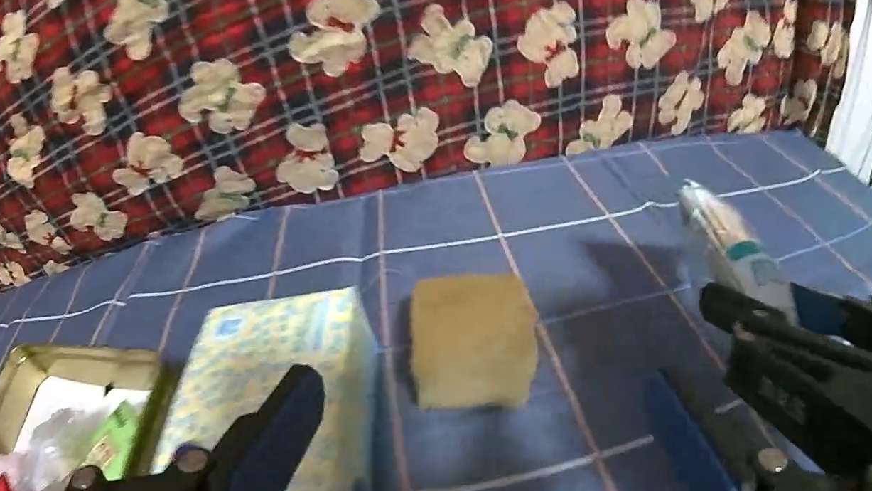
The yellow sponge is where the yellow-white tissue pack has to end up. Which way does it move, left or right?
Right.

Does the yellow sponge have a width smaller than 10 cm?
Yes.

